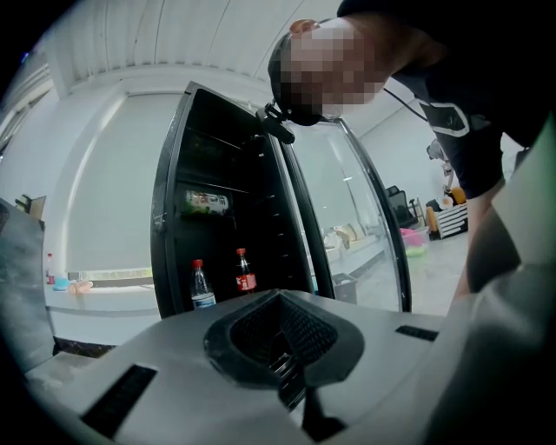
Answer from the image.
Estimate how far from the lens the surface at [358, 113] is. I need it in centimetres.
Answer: 263.3 centimeters
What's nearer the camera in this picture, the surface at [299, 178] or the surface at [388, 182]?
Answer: the surface at [299, 178]
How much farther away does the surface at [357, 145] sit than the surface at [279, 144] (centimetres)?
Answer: 8.4 centimeters
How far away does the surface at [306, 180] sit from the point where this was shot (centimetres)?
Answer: 50.9 centimeters
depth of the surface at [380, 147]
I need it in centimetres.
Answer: 280.5 centimeters
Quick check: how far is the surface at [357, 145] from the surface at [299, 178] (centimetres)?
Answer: 46.9 centimeters
